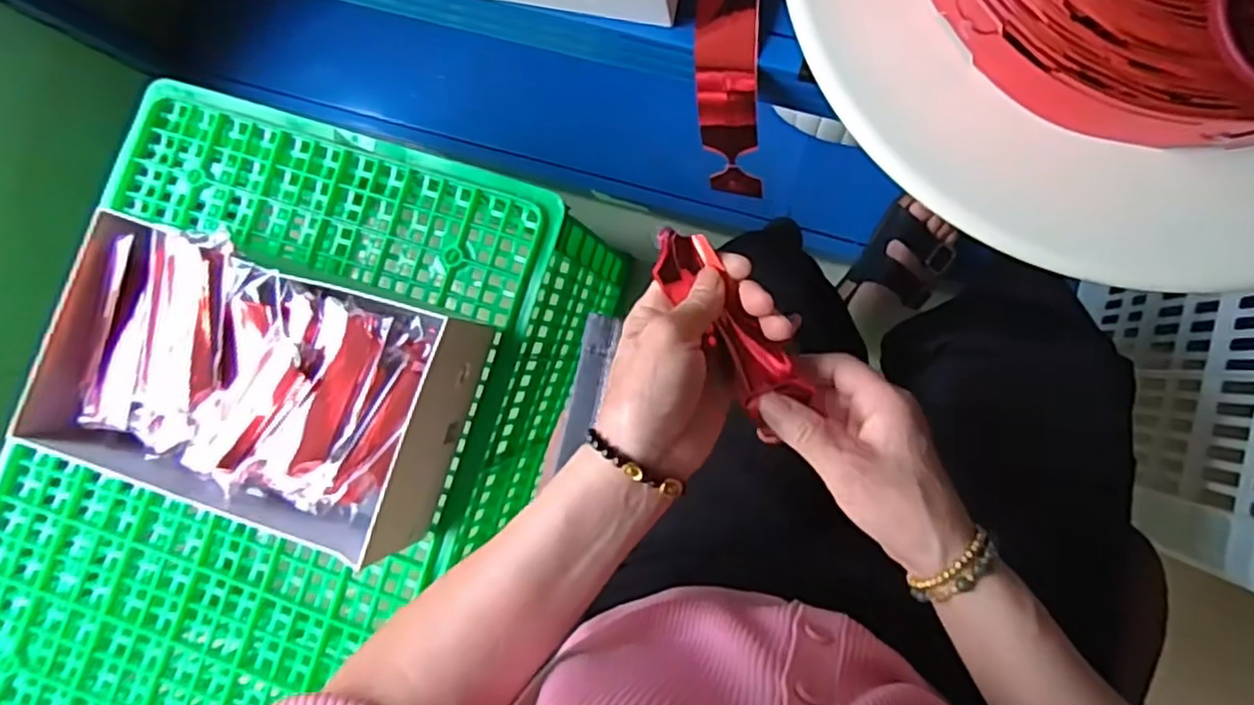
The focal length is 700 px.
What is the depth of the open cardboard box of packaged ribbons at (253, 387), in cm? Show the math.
Edge pixels: (51, 322), (452, 461)
True size ≈ 36.7 cm
Size in pixels = √((452 − 51)² + (461 − 322)²) = 424 px
Distance = focal length × true size / size in pixels = 700 × 36.7 / 424 = 60.6 cm
